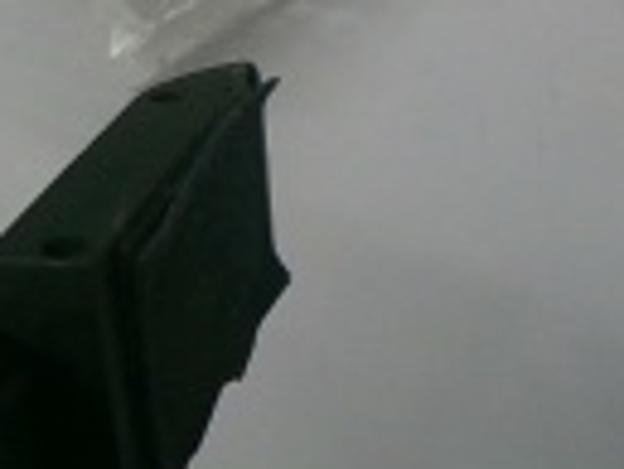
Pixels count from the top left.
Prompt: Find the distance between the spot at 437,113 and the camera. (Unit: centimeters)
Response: 17.1 centimeters, roughly.

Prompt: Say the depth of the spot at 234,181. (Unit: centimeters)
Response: Estimated at 9.1 centimeters.

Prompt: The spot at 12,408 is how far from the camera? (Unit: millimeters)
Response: The spot at 12,408 sits about 72 millimeters away.

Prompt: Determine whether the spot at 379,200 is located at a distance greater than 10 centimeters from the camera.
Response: yes

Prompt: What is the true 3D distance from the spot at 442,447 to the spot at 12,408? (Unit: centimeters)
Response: The distance is about 7.5 centimeters.

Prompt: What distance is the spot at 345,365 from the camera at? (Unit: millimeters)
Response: The spot at 345,365 sits about 148 millimeters away.

